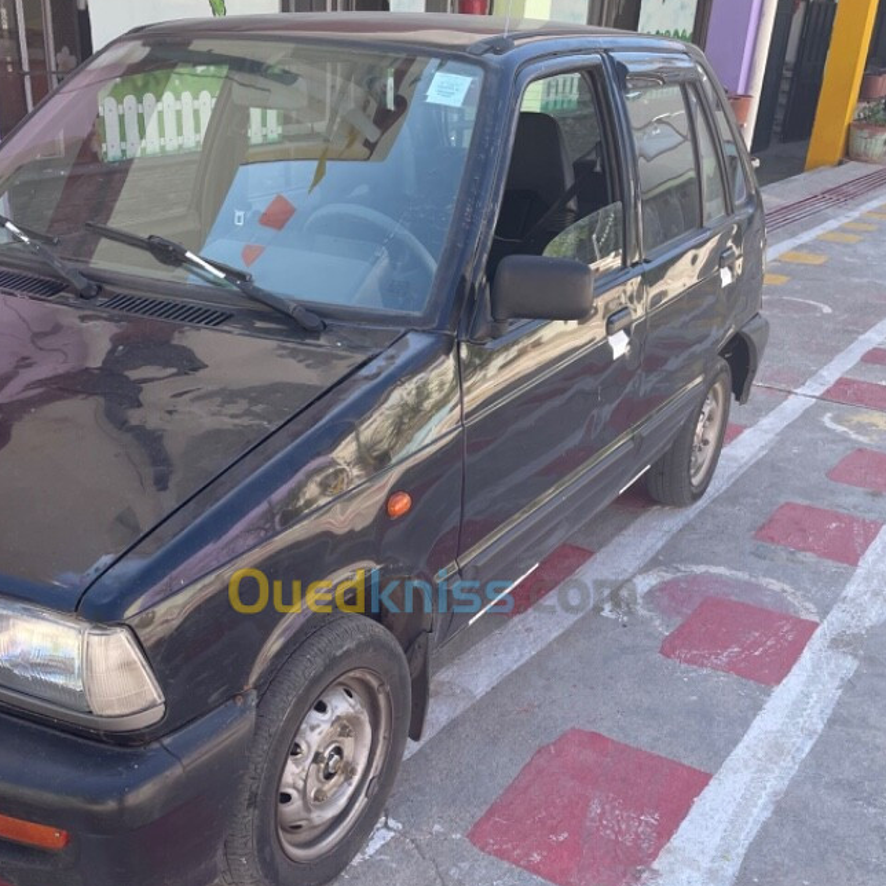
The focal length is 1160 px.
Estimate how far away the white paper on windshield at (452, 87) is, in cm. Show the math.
Endpoints: (429, 86), (468, 93)
Physical size ≈ 10.9 cm
Size in the image = √((468 - 429)² + (93 - 86)²) = 40 px
Depth = focal length · physical size / size in the image = 1160 · 10.9 / 40 = 316.1 cm
